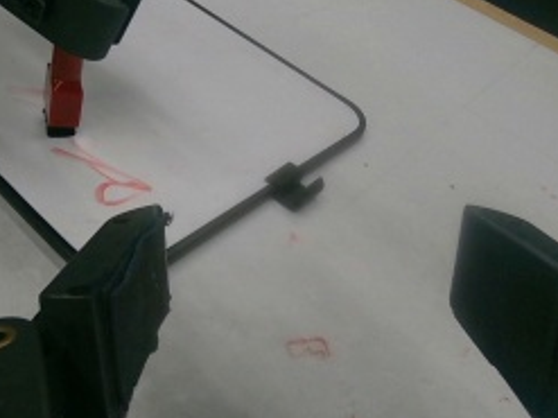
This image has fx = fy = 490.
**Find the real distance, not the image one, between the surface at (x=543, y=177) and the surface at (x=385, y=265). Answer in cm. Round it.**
about 13 centimetres

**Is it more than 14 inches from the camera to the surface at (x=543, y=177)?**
no

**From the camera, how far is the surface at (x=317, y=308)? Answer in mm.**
about 167 millimetres

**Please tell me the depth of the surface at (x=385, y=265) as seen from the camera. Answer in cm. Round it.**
about 19 centimetres

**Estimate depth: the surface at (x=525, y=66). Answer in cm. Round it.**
about 35 centimetres

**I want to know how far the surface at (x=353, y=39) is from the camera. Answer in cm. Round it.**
about 32 centimetres

